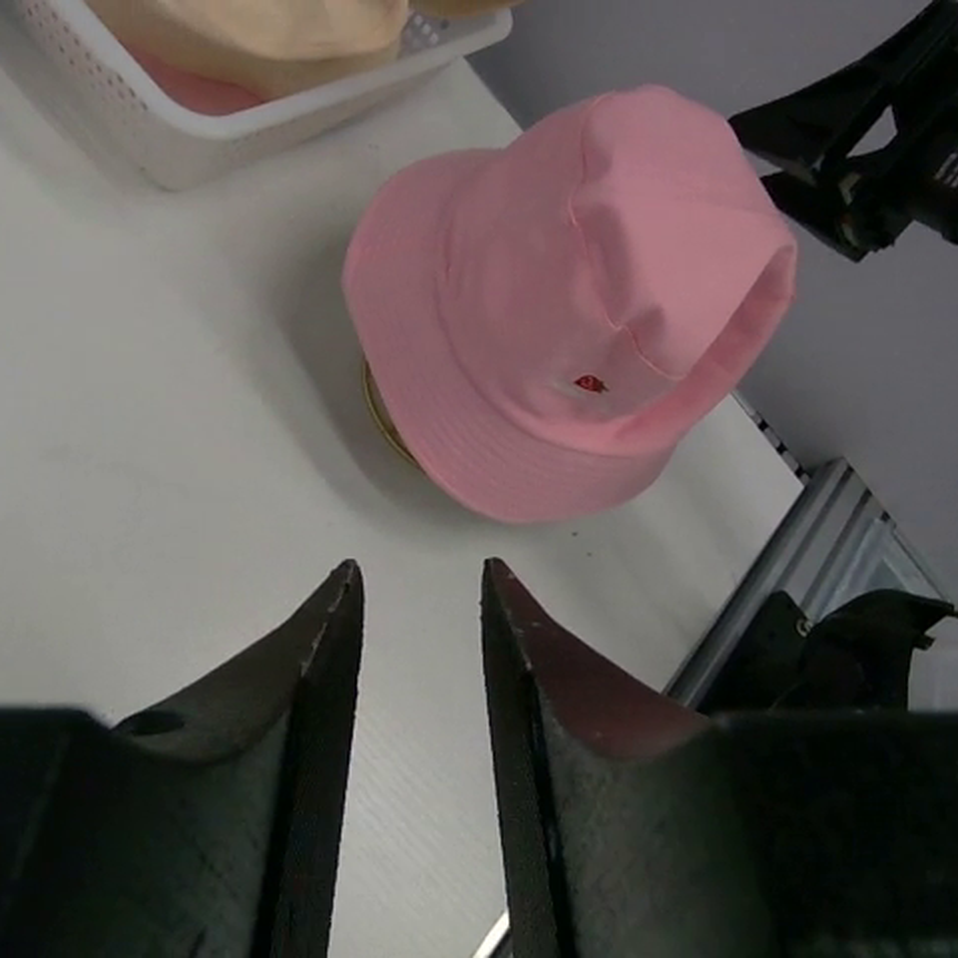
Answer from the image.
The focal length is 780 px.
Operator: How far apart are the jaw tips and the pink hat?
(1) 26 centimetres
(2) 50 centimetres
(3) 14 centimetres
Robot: (1)
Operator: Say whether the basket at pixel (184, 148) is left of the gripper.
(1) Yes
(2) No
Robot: (1)
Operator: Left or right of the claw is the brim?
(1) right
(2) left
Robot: (1)
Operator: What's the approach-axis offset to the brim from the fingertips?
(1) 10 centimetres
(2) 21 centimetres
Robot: (2)
